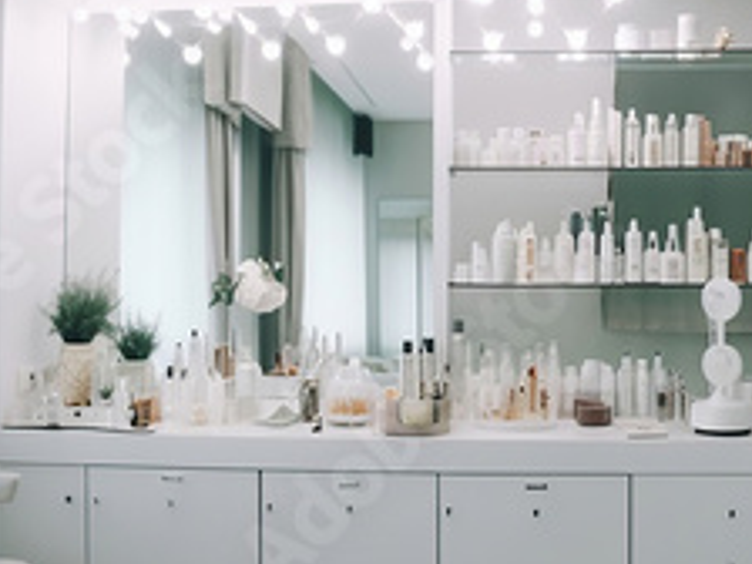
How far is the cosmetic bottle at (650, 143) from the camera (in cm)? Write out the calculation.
Edges: (651, 113), (651, 167)
Actual span ≈ 17.9 cm
Span in the image = 167 - 113 = 54 px
Focal length ≈ 860 px
Depth = focal length · actual span / span in the image = 860 · 17.9 / 54 = 285.1 cm
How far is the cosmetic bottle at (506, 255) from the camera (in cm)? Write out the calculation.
Edges: (504, 220), (504, 282)
Actual span ≈ 20.8 cm
Span in the image = 282 - 220 = 62 px
Depth = focal length · actual span / span in the image = 860 · 20.8 / 62 = 288.5 cm
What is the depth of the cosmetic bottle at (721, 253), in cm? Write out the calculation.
Edges: (719, 228), (719, 278)
Actual span ≈ 16.2 cm
Span in the image = 278 - 228 = 50 px
Depth = focal length · actual span / span in the image = 860 · 16.2 / 50 = 278.6 cm
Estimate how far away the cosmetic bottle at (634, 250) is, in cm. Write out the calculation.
Edges: (633, 218), (633, 282)
Actual span ≈ 21.2 cm
Span in the image = 282 - 218 = 64 px
Depth = focal length · actual span / span in the image = 860 · 21.2 / 64 = 284.9 cm
